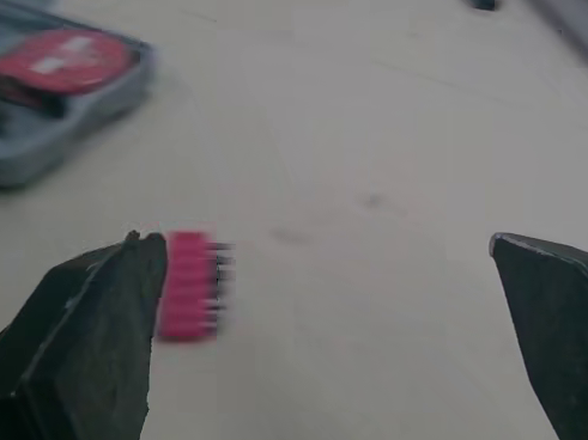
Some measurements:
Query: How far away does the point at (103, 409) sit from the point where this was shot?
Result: approx. 0.064 m
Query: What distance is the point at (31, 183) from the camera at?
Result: approx. 0.188 m
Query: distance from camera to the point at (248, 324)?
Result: approx. 0.152 m
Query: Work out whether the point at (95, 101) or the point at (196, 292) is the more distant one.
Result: the point at (95, 101)
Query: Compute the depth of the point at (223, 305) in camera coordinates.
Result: approx. 0.155 m
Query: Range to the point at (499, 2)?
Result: approx. 0.426 m
